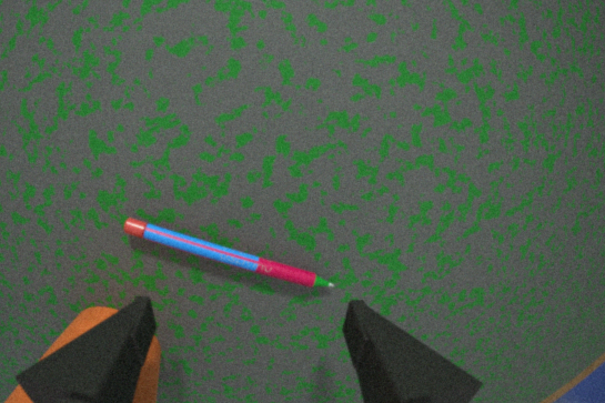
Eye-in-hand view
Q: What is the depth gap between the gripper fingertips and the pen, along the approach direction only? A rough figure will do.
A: 28mm
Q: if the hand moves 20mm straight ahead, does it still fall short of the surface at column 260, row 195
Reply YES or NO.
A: YES
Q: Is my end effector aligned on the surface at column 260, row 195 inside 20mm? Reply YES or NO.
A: NO
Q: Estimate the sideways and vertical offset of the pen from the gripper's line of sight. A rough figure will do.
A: Left: 12mm; up: 12mm
